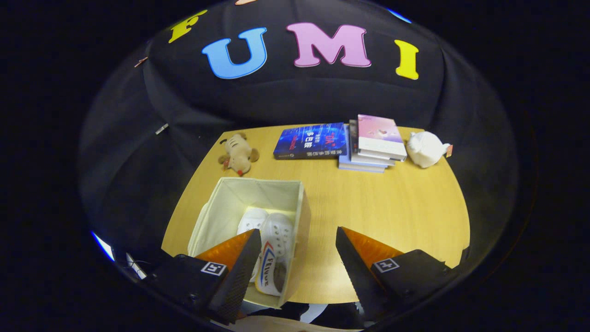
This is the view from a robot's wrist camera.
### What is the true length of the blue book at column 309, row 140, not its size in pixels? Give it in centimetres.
26.3 centimetres.

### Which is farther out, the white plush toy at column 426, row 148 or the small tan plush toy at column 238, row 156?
The small tan plush toy.

